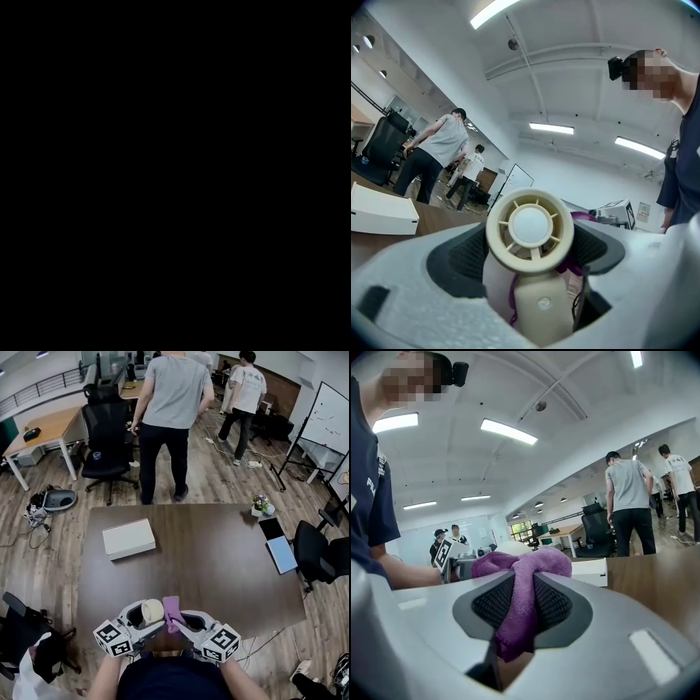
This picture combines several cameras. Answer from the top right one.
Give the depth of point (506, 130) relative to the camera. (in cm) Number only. 359.6
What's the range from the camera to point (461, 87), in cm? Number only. 183.5
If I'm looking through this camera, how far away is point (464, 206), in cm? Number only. 264.9
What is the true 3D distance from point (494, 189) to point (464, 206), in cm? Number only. 157.3
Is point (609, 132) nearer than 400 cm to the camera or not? yes
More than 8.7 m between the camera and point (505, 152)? no
